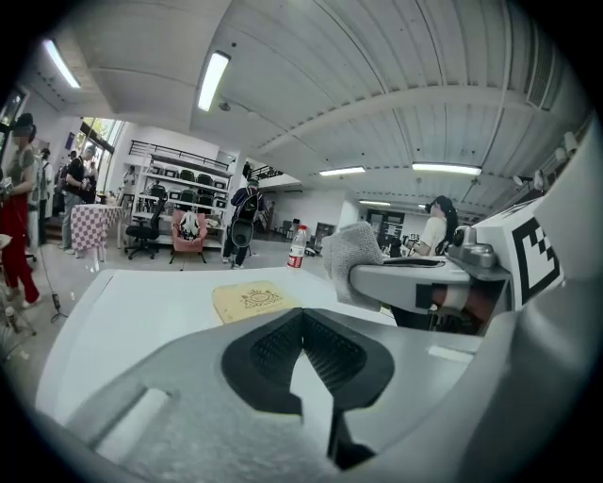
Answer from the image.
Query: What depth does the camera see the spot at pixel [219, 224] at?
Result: The depth is 3.181 m.
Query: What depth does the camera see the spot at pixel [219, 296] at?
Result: The depth is 0.284 m.
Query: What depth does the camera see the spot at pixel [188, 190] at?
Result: The depth is 2.422 m.
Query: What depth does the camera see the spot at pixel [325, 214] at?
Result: The depth is 5.503 m.
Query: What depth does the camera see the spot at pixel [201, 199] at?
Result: The depth is 2.666 m.
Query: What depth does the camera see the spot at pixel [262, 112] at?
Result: The depth is 2.077 m.
